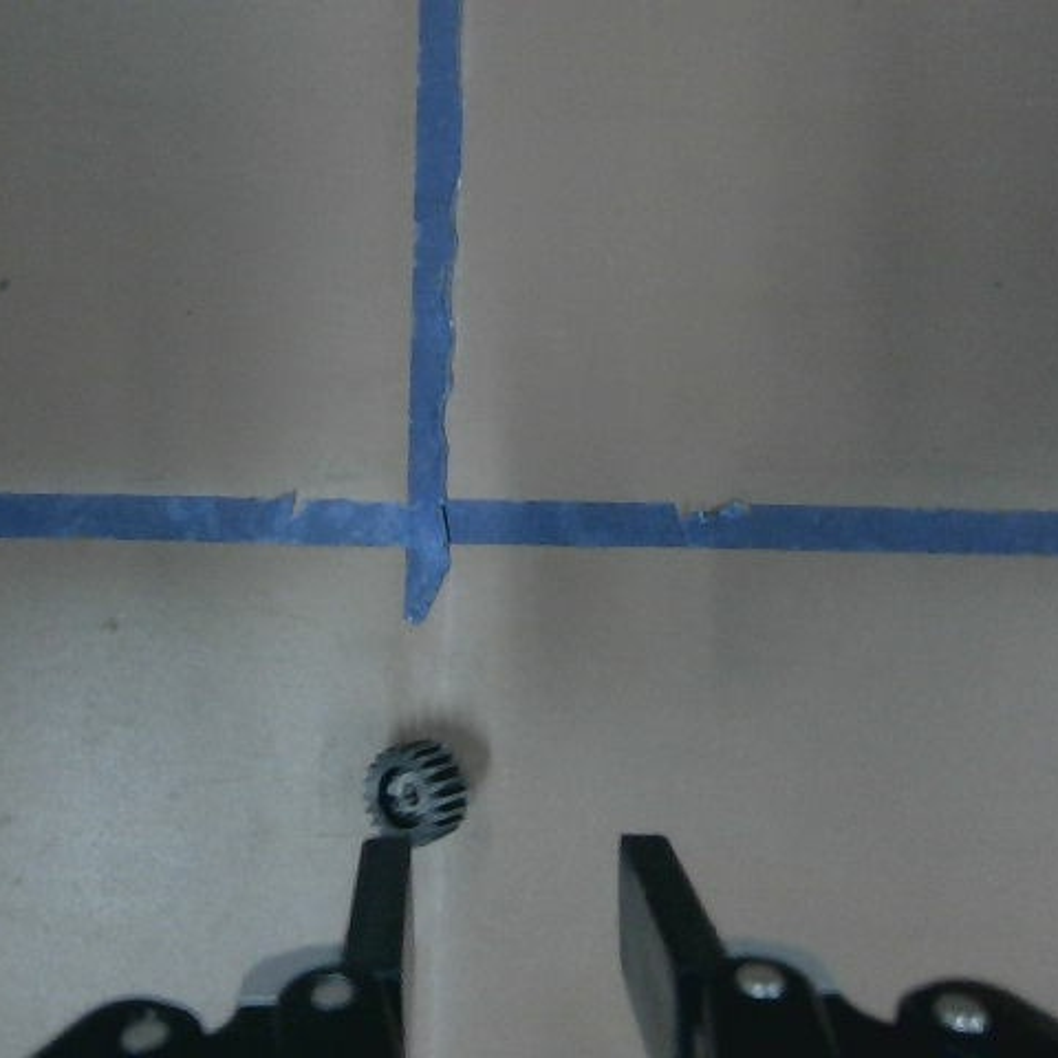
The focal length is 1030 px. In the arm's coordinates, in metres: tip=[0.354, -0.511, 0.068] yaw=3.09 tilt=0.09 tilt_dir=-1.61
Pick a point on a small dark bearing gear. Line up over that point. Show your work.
Small dark bearing gear: at (417, 792)
Where the gripper would land: (492, 777)
Error right in the image ≈ -0.018 m
Error up in the image ≈ -0.003 m
Image right, in the arm's axes = (cos(yaw), sin(yaw)) = (cos(3.09), sin(3.09)) = (-0.999, 0.052)
Image up, in the arm's axes = (-sin(yaw), cos(yaw)) = (-0.052, -0.999)
Move = error right * image right + error up * image up = -0.018 * (-0.999, 0.052) + (-0.003) * (-0.052, -0.999) = (0.018, 0.002) m
Goal = tip + move = (0.354, -0.511) + (0.018, 0.002) = (0.372, -0.509) m
Length of the move = sqrt(0.018^2 + 0.002^2) = 0.018 m
Lined up before moving (within 0.02 m)? 0.018 < 0.02, so yes
